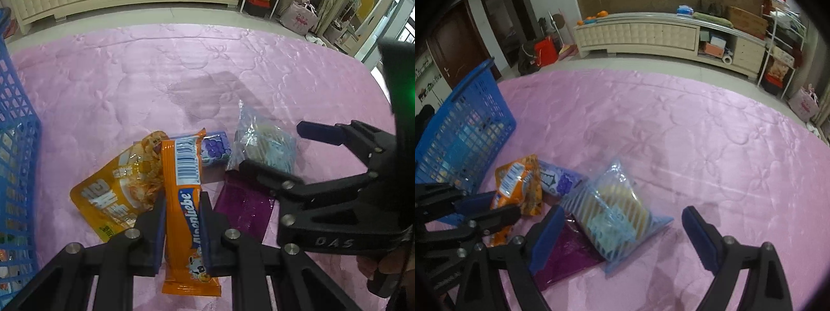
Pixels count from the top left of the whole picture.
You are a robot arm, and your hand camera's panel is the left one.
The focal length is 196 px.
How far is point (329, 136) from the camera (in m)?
0.14
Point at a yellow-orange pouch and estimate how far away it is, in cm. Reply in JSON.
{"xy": [121, 186], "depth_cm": 13.5}
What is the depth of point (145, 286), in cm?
11.5
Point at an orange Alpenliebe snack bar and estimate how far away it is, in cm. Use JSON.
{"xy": [186, 208], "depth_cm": 10.3}
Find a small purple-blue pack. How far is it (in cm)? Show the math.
Pixel: (215, 149)
Edges: (214, 132), (217, 164)
Size in pixels = sqrt((217 - 214)**2 + (164 - 132)**2) = 32 px
Actual size ~ 2.7 cm
Depth = focal length * actual size / size in pixels = 196 * 2.7 / 32 = 16.5 cm
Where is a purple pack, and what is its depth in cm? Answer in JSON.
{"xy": [245, 208], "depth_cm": 15.1}
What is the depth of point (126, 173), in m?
0.14
